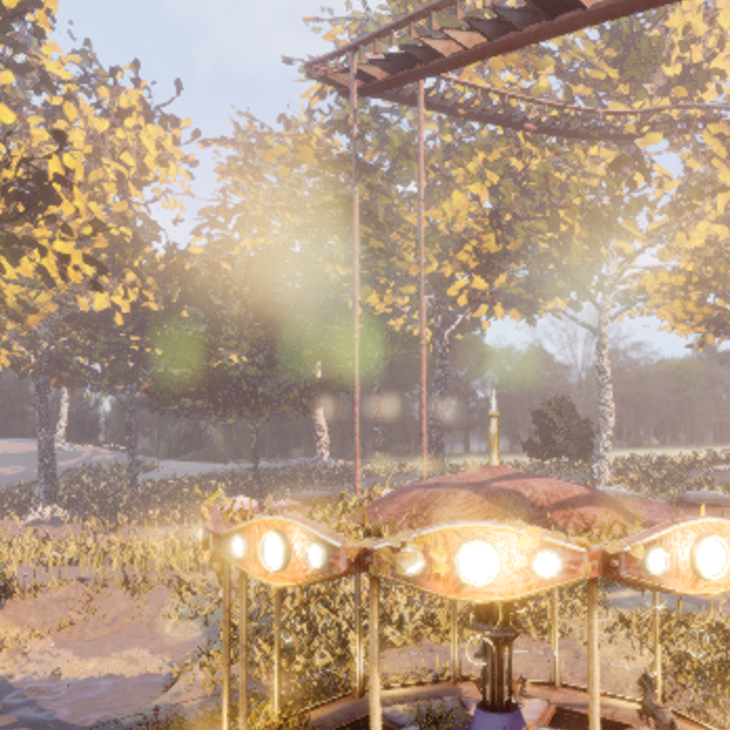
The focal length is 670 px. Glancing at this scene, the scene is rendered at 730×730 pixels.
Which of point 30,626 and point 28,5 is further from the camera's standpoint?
point 28,5

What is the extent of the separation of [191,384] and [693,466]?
36.1 m

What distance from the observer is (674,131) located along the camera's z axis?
3553 cm

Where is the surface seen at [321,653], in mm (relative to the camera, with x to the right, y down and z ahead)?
(-1084, 7513, 16688)

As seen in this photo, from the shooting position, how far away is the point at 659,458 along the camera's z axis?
1961 inches

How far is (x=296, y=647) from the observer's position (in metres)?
16.4

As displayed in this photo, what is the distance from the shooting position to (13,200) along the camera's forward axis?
95.2ft

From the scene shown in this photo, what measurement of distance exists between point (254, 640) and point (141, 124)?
147 feet

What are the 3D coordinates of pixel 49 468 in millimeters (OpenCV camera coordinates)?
(-24529, 8502, 53734)

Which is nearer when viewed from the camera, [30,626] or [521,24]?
[521,24]

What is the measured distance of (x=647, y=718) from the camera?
9.80 meters

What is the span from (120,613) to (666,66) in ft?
138

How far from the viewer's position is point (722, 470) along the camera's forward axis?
143 ft

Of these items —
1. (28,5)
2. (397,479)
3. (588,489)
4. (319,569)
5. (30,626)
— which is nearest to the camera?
(319,569)

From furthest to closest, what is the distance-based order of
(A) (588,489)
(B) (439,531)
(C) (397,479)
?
(C) (397,479) > (A) (588,489) > (B) (439,531)

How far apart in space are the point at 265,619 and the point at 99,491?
43883mm

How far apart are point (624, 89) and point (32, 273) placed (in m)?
33.0

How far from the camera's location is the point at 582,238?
4605 cm

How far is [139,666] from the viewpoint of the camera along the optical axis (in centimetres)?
1965

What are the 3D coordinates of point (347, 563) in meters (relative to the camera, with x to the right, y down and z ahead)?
(-0.14, 1.76, 5.74)

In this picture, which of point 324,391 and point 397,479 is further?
point 397,479

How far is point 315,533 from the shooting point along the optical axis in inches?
235

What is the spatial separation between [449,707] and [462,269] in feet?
118
